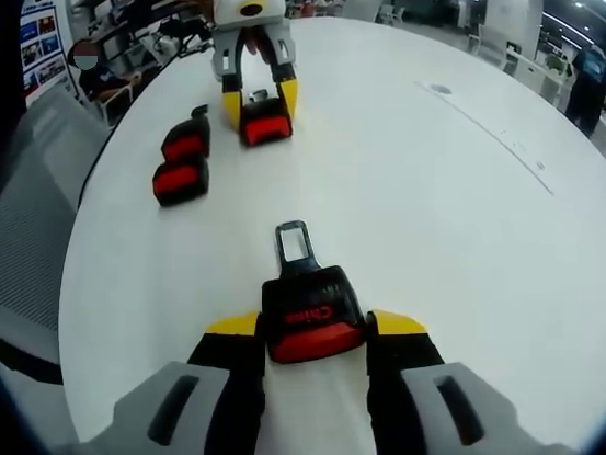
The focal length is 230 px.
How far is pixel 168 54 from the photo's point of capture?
28.86 inches

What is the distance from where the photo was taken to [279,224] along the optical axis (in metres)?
0.17

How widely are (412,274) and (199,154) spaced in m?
0.21

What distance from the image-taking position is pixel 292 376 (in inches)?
4.22

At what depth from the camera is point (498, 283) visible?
0.12 m

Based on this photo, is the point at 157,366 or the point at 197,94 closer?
the point at 157,366

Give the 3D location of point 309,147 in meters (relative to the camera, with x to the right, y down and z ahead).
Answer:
(0.006, -0.078, 0.218)

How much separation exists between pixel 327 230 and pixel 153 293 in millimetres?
135

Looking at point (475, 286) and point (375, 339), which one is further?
point (475, 286)

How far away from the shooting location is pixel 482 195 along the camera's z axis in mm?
167

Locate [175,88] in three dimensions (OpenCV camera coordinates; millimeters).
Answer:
(-314, -335, 430)

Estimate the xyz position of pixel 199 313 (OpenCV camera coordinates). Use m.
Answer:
(-0.066, 0.055, 0.131)

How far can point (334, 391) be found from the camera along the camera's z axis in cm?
10.0

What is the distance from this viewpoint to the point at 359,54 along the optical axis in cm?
42.3

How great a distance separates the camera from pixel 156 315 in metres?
0.13

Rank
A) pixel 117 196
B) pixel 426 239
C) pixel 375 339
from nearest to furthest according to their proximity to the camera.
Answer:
pixel 375 339 < pixel 426 239 < pixel 117 196

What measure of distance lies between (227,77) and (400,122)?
0.21 metres

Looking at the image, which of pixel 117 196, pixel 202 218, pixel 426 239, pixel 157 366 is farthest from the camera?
pixel 117 196

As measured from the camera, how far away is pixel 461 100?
27.7 cm

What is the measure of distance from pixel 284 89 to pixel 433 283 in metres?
0.24

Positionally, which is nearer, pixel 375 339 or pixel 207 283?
pixel 375 339

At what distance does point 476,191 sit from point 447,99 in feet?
0.70

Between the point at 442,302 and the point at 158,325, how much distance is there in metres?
0.19
